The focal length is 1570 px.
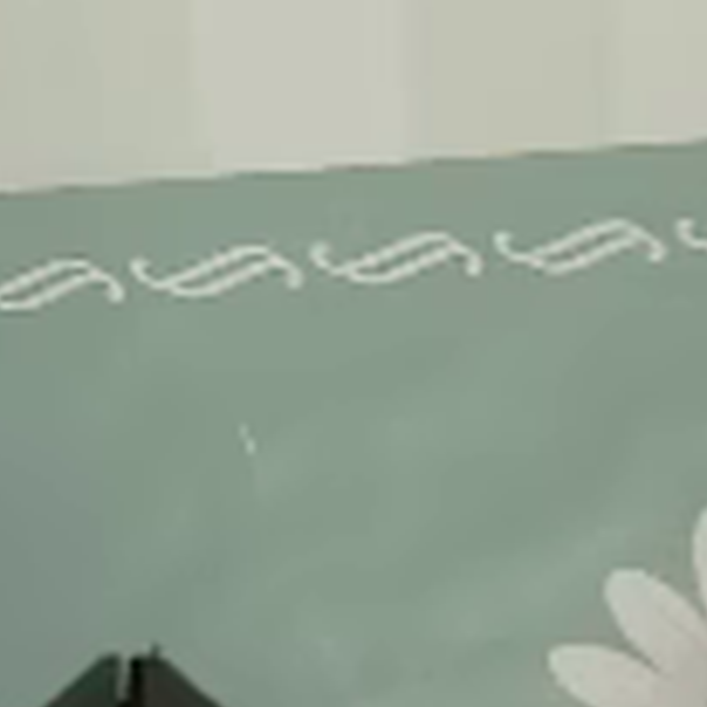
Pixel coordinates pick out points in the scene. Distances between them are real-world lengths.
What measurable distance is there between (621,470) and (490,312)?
0.045m

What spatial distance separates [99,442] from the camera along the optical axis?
13.21 inches

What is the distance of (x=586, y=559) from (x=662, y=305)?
0.188ft

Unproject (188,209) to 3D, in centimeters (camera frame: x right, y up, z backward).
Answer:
(-3.4, 3.0, -32.7)

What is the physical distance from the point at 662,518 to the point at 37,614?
13.7 cm

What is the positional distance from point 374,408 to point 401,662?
59 millimetres

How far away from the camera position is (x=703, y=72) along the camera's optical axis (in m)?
0.334

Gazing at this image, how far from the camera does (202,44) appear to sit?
0.319m

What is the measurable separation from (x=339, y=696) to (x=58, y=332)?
10.4 cm

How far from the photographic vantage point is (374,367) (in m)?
0.340

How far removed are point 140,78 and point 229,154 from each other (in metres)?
0.024

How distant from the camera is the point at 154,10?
1.035 ft

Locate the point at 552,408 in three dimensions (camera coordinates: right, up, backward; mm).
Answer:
(42, -12, -346)

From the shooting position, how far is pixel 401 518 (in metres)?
0.347

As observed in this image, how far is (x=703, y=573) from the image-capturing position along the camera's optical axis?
1.169 ft

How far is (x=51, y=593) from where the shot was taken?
1.119 ft

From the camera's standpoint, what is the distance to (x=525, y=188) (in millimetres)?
335

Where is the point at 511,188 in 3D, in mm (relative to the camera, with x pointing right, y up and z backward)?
(32, 34, -335)
